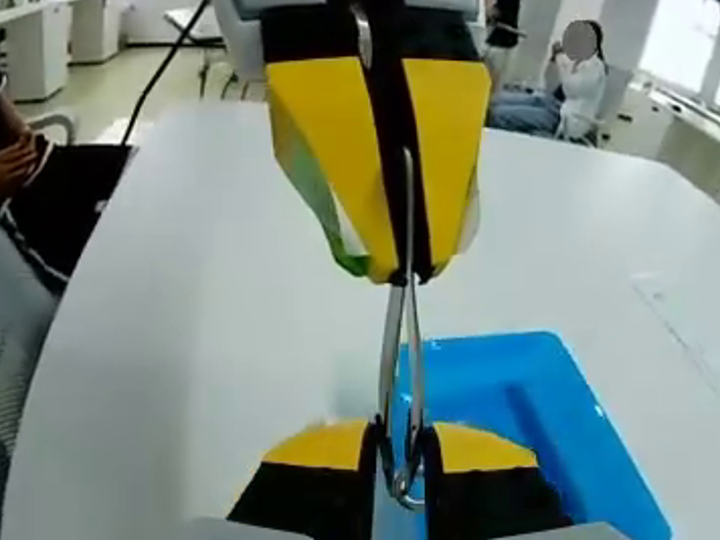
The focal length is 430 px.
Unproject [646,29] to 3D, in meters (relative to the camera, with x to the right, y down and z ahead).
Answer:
(2.883, -2.427, 3.125)

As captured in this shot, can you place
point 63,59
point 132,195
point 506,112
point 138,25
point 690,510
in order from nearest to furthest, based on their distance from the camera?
point 690,510 → point 132,195 → point 506,112 → point 63,59 → point 138,25

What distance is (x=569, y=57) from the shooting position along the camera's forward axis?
2010mm

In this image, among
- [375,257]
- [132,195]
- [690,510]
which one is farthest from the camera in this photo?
[132,195]

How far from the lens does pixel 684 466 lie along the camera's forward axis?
23.7cm

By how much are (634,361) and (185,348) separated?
372 mm

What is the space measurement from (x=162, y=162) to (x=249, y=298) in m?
0.249

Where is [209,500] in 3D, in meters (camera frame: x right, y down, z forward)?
(-0.083, 0.125, 0.197)

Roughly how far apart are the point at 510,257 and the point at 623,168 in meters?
0.570

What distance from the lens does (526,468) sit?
82mm

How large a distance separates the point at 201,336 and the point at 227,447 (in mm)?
88

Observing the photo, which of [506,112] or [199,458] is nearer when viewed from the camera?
[199,458]

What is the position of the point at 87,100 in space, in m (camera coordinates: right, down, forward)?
(-1.971, -1.134, 2.418)

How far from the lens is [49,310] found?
0.269 m

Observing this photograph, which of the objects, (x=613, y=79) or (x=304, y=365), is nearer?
(x=304, y=365)

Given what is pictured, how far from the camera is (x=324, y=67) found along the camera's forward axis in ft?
0.288

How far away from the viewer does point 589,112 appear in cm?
205.5

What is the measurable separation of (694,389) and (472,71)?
392 mm

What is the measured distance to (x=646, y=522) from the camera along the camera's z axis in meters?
0.166

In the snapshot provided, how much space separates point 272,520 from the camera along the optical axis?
69 millimetres

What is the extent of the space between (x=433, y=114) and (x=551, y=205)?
20.60 inches

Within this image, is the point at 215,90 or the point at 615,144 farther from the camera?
the point at 615,144

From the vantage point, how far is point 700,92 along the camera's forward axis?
13.083 ft
